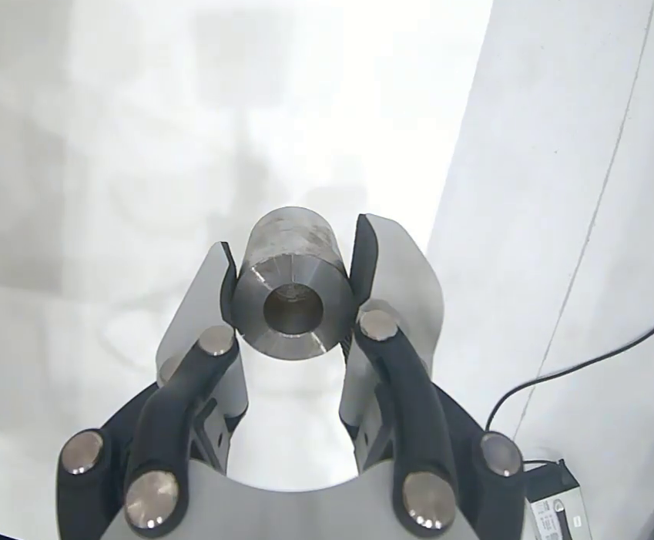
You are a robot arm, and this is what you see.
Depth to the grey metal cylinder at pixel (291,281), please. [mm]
99 mm

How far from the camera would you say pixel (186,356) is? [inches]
3.1 in

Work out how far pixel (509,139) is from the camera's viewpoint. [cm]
67.8 cm

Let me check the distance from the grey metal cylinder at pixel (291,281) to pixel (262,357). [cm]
13.9 cm

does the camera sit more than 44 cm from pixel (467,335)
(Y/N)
Y

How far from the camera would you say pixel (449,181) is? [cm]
70.9 cm

